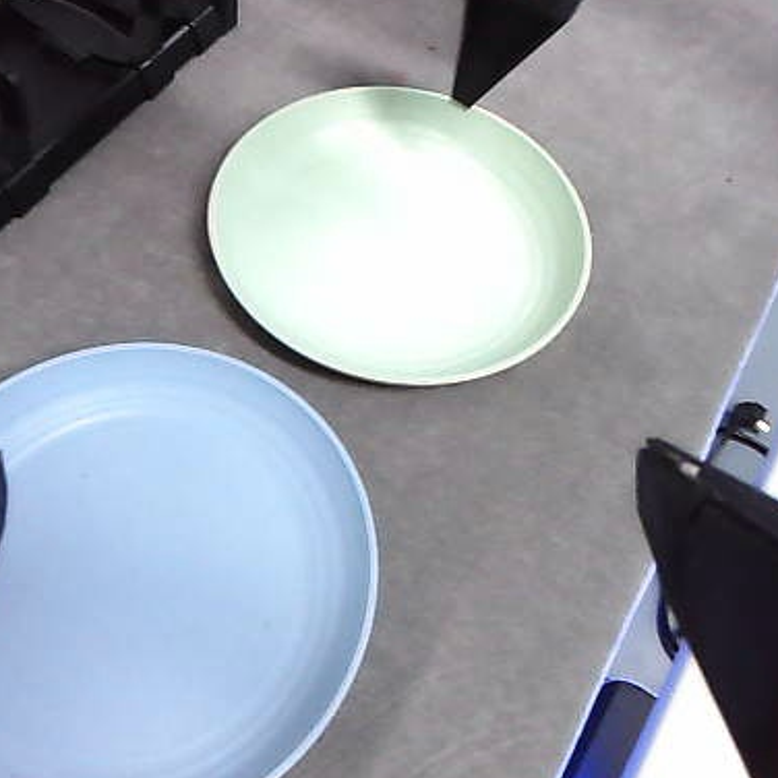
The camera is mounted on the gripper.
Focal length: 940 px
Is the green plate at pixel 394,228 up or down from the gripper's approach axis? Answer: down
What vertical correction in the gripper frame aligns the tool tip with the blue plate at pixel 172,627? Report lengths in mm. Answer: down by 191
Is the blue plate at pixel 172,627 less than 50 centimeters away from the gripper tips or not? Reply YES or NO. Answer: YES
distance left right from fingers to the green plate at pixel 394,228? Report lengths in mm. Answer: right by 38
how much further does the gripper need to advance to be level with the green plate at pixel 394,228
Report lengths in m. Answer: 0.38
